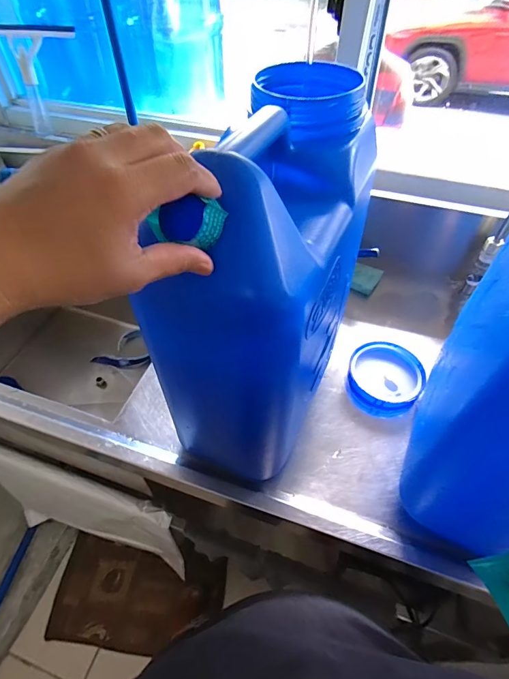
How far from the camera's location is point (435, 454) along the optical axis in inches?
16.79

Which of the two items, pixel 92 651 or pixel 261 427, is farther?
pixel 92 651

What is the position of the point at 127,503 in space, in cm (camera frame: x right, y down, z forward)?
(-29.5, 38.1, 89.3)

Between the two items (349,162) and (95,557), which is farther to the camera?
(95,557)

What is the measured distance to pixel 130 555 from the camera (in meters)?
1.258

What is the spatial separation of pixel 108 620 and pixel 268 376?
1.225 metres

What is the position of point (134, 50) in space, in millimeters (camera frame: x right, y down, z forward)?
(-300, -722, 945)

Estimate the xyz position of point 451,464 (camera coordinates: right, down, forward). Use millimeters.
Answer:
(209, 133, 410)

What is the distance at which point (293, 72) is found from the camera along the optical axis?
39.1 centimetres

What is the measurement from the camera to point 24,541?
1.215 m

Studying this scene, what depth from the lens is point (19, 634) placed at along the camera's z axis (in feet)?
3.685

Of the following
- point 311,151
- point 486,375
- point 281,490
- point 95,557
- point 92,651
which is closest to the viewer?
point 486,375

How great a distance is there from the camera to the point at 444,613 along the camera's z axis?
89.6cm

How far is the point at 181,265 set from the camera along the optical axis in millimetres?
244

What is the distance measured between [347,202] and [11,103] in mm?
1081

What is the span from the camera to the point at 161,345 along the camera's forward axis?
1.208 ft

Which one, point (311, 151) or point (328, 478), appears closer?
point (311, 151)

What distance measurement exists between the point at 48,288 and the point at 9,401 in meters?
0.535

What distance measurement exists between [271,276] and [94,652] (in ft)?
4.422

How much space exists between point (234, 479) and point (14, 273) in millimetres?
453

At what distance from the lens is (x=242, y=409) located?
1.404 feet

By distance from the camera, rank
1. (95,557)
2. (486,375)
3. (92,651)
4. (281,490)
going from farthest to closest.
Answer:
(95,557)
(92,651)
(281,490)
(486,375)

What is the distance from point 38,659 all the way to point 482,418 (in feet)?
4.530
